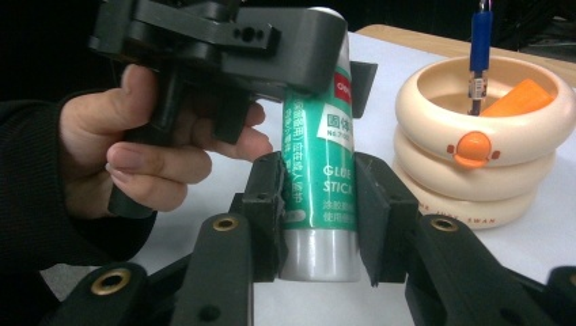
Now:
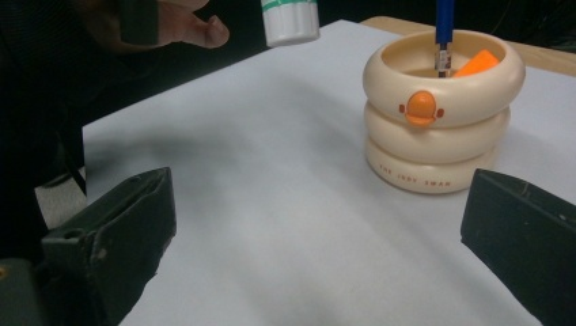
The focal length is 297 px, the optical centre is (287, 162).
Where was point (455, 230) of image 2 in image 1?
hidden
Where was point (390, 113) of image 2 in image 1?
[433, 151]
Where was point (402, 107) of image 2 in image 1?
[451, 148]
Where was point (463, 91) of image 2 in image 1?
[521, 132]
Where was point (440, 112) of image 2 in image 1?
[496, 154]
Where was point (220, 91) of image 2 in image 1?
hidden
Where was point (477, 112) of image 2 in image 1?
[534, 151]
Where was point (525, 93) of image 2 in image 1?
hidden
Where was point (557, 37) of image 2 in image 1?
[534, 35]
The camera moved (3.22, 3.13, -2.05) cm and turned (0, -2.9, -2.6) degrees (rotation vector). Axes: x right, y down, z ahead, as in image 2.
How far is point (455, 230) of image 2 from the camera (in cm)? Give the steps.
Match in image 1: hidden, so can't triangulate
Depth by eye: about 21.1 cm
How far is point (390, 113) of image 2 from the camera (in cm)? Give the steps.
Match in image 1: (433, 151)
Lens distortion: small
Without the rotation = (433, 151) rotated by (0, 2.9, 2.6) degrees = (453, 158)
Shift in x = 453 - 390 = 63 px
Pixels from centre = 453 - 287 = 166 px
Depth = (focal length * move right - pixels from centre * move ahead) / shift = (297 * 3.22 - 166 * (-2.05)) / 63 = (956.34 - (-340.3)) / 63 = 1296.64 / 63 = 20.6 cm
